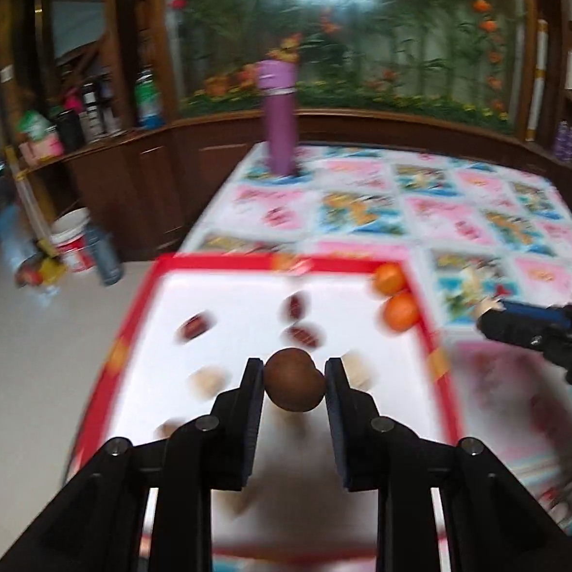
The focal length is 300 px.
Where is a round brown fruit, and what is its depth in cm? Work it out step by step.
Position in the image: (294, 384)
Edges: (274, 354), (311, 409)
Span in pixels = √((311 - 274)² + (409 - 354)²) = 66 px
Actual span ≈ 2.5 cm
Depth = focal length × actual span / span in pixels = 300 × 2.5 / 66 = 11.4 cm
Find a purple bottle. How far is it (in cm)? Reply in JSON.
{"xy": [275, 74], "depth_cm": 39.2}
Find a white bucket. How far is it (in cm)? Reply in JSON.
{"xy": [66, 239], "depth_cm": 131.9}
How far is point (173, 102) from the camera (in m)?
1.120
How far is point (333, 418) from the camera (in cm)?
9.1
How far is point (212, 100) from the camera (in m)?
1.137
